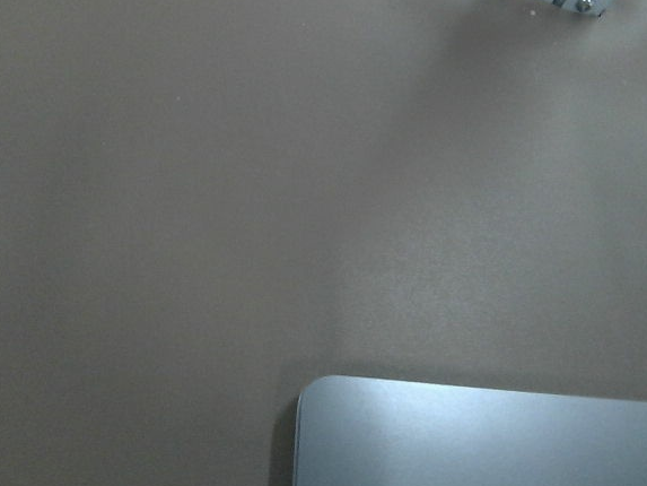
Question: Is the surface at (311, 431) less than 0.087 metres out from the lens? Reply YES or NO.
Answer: NO

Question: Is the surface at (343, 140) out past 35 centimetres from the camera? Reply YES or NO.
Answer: NO

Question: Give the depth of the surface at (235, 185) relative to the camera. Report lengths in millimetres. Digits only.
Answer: 218

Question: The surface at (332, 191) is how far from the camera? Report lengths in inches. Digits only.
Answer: 8.9

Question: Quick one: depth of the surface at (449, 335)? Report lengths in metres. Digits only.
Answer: 0.207

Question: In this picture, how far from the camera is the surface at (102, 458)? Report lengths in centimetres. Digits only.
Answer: 16.5

